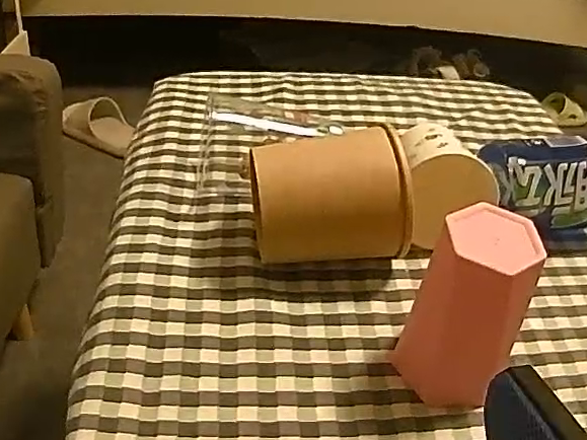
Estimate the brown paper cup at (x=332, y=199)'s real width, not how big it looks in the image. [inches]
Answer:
3.6 inches.
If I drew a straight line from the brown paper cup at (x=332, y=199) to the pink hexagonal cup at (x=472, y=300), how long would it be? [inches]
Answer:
4.3 inches.
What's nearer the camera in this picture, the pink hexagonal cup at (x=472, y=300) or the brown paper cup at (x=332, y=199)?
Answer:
The pink hexagonal cup.
